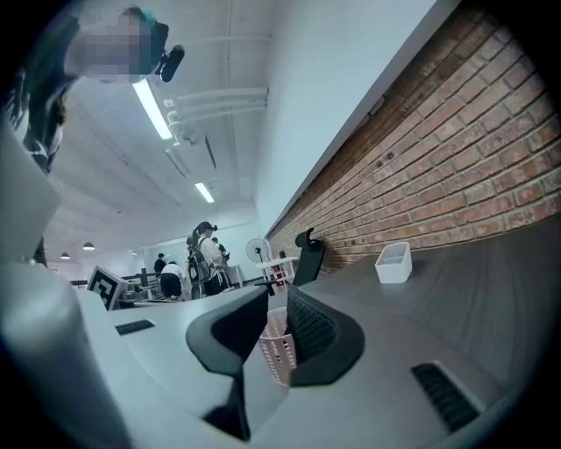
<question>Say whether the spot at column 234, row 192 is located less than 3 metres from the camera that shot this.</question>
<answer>No</answer>
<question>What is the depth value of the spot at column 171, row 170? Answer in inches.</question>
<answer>Roughly 108.4 inches</answer>
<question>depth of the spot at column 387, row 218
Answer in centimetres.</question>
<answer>Roughly 58.1 centimetres</answer>
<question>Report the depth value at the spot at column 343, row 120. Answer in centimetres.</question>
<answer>Roughly 53.5 centimetres</answer>
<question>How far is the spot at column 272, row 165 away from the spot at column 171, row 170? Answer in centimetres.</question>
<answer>Roughly 293.1 centimetres</answer>
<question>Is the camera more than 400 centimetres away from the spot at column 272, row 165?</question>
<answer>No</answer>
